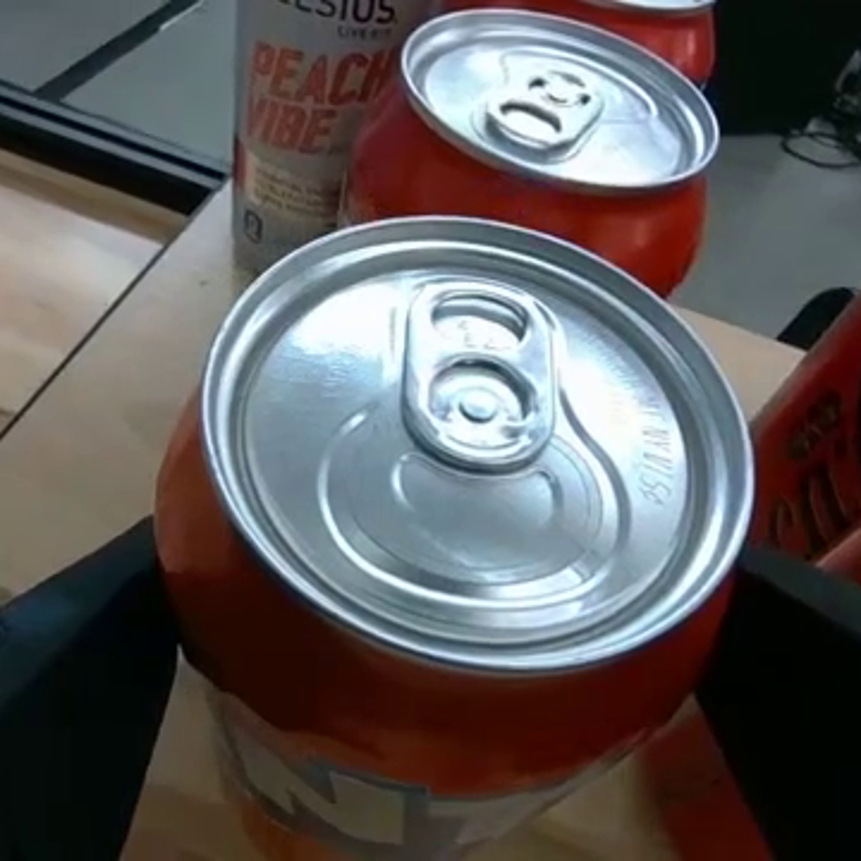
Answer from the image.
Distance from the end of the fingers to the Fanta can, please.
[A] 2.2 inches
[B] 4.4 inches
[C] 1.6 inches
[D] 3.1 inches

C

